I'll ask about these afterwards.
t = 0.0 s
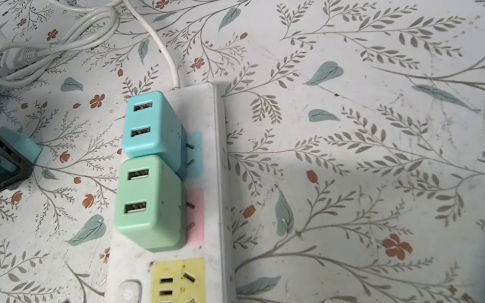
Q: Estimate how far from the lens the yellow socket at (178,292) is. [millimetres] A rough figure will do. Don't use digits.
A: one hundred ninety millimetres
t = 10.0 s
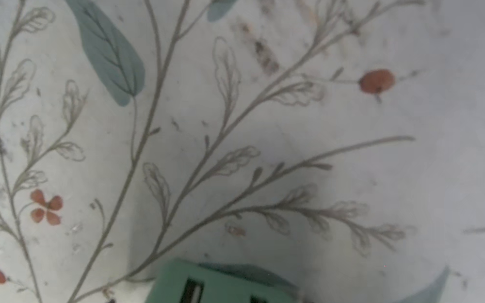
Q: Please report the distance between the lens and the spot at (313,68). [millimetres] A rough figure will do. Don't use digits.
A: eighty-four millimetres
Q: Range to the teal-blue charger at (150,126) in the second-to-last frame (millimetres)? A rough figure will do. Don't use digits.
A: one hundred eighty-eight millimetres
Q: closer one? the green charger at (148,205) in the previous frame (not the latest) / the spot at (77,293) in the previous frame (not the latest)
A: the green charger at (148,205) in the previous frame (not the latest)
